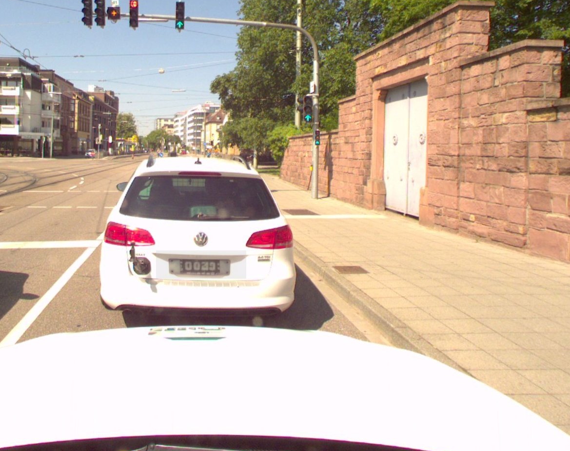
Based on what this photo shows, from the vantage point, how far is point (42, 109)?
6771cm

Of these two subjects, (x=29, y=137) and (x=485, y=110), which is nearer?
(x=485, y=110)

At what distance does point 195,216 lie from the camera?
12.1ft

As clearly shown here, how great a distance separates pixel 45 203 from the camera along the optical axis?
1189 centimetres

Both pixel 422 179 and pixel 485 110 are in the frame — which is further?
pixel 422 179

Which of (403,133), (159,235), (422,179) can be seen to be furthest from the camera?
(403,133)

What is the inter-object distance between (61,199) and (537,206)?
11189mm

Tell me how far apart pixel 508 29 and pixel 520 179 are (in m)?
10.9

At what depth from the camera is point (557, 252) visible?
6907 millimetres

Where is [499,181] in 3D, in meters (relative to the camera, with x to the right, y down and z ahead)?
(3.00, -0.70, 7.74)

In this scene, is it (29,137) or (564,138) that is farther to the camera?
(29,137)

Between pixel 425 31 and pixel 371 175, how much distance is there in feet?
12.9

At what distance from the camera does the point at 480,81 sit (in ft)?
26.2

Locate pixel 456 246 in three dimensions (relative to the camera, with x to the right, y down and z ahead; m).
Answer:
(2.34, 0.23, 7.62)

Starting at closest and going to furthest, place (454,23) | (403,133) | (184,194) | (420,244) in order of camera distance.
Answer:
(184,194) < (420,244) < (454,23) < (403,133)

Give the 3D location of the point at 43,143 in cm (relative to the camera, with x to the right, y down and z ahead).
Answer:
(-3545, -1143, 6324)

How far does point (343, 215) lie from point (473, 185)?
3205 mm

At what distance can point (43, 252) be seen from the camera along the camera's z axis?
6.36m

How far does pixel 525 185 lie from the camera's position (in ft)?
23.9

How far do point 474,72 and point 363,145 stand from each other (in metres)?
4.66

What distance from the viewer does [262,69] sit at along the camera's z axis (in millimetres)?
22597

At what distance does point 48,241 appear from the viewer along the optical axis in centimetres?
719

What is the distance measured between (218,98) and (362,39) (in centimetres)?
991
